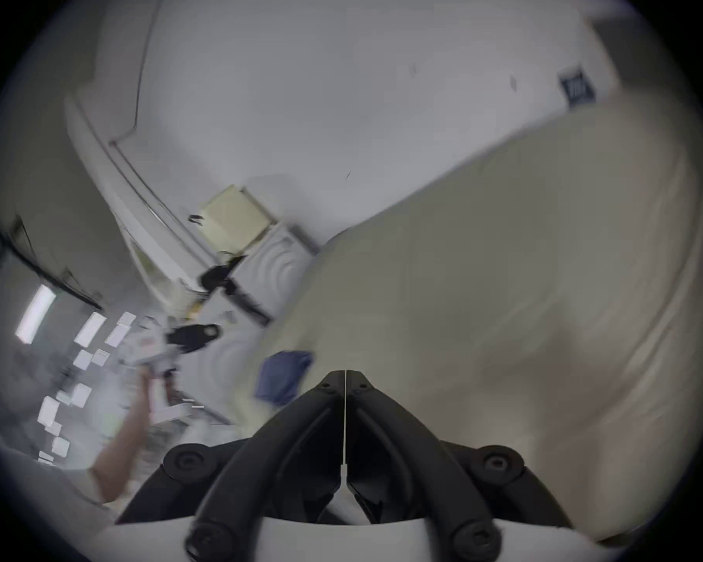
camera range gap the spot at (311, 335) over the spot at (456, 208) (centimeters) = 9.1
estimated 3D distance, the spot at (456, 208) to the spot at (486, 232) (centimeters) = 20.5
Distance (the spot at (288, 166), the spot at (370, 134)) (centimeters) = 59.2
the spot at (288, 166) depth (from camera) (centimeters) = 126.0
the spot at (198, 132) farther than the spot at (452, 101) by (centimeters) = 55.9
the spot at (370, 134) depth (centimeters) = 94.7
